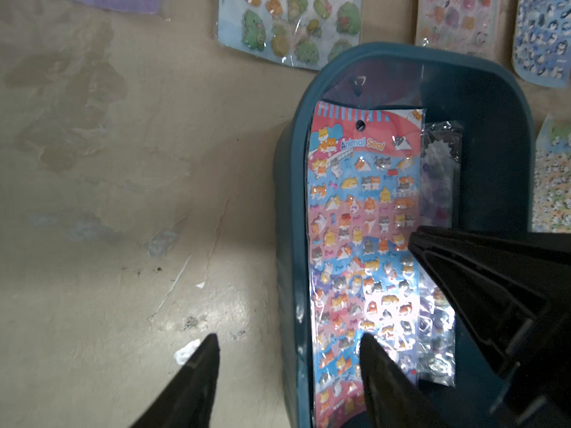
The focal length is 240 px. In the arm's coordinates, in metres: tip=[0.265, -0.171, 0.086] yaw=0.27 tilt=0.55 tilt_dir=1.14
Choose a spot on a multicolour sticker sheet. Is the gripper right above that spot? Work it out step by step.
Multicolour sticker sheet: at (548, 20)
Where the gripper would land: (252, 281)
Gap right in the image ≈ 0.304 m
Gap up in the image ≈ 0.219 m
Image right, in the arm's axes = (cos(yaw), sin(yaw)) = (cos(0.27), sin(0.27)) = (0.964, 0.267)
Image up, in the arm's axes = (-sin(yaw), cos(yaw)) = (-0.267, 0.964)
Move = gap right · image right + gap up · image up = 0.304 · (0.964, 0.267) + 0.219 · (-0.267, 0.964) = (0.235, 0.292) m
New position = tip + move = (0.265, -0.171) + (0.235, 0.292) = (0.500, 0.121) m
Distance to move = √(0.235² + 0.292²) = 0.375 m
Lined up (within 0.02 m)? 0.375 ≥ 0.02, so no
